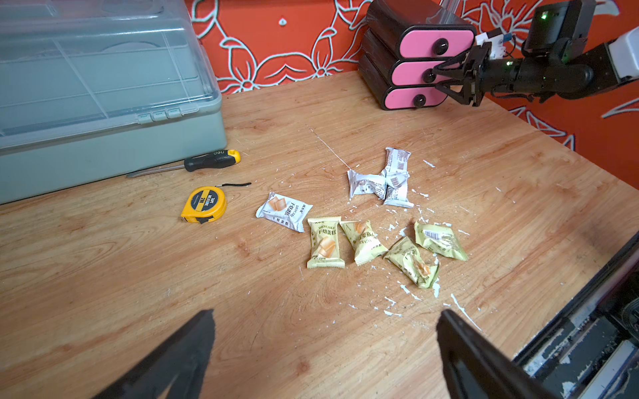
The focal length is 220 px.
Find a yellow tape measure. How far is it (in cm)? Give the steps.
Pixel: (205, 208)
Edge pixels: (198, 222), (214, 186)
Apparent size = √((214 - 198)² + (222 - 186)²) = 39 px
True size ≈ 6.0 cm
Distance from the camera = focal length × true size / apparent size = 220 × 6.0 / 39 = 33.8 cm
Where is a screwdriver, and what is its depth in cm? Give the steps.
Pixel: (218, 160)
Edge pixels: (128, 177), (240, 155)
Apparent size = √((240 - 128)² + (177 - 155)²) = 114 px
True size ≈ 20.0 cm
Distance from the camera = focal length × true size / apparent size = 220 × 20.0 / 114 = 38.6 cm
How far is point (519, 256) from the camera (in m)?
0.358
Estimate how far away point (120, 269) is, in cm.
30.8
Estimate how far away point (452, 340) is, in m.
0.080
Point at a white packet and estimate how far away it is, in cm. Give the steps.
Pixel: (283, 209)
Edge pixels: (263, 204), (304, 218)
Apparent size = √((304 - 263)² + (218 - 204)²) = 43 px
True size ≈ 7.3 cm
Distance from the camera = focal length × true size / apparent size = 220 × 7.3 / 43 = 37.3 cm
